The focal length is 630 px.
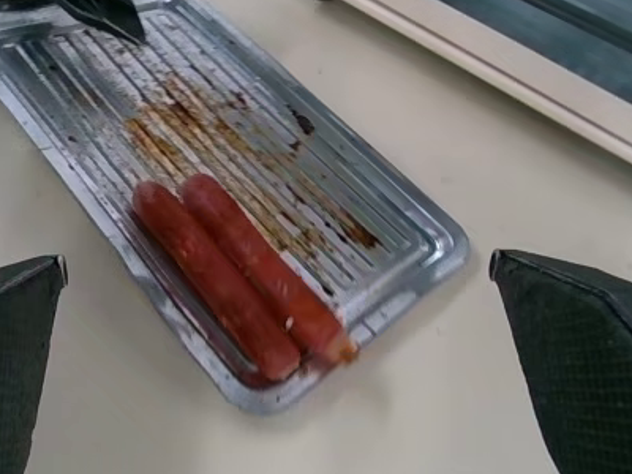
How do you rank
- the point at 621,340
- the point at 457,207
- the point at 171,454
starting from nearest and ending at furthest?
the point at 621,340, the point at 171,454, the point at 457,207

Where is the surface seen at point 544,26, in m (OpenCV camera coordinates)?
(0.136, -0.127, 0.383)

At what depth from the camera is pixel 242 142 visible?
0.312 metres

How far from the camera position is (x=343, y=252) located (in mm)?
279

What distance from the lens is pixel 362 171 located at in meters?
0.315

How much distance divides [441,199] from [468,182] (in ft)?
0.088

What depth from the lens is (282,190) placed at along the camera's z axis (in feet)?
0.969

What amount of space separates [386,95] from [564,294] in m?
0.318

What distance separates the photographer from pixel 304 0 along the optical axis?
17.40 inches

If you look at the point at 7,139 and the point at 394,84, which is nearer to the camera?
the point at 7,139

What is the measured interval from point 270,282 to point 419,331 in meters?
0.073

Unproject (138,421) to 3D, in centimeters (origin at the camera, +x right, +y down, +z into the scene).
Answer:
(-6.3, 6.6, 21.8)

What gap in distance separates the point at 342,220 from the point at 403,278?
4.0cm

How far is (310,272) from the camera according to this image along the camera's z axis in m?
0.267

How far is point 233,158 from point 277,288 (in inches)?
3.72

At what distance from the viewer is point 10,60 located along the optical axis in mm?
303

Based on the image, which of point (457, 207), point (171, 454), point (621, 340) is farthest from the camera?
point (457, 207)

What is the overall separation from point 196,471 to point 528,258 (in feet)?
0.498

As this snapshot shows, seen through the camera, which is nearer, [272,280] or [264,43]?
[272,280]

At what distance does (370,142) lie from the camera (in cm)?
34.8

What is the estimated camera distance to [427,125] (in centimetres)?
37.6

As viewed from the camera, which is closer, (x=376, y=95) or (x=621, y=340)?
(x=621, y=340)

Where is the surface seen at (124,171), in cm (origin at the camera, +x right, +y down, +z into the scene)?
(-8.8, -3.0, 27.7)
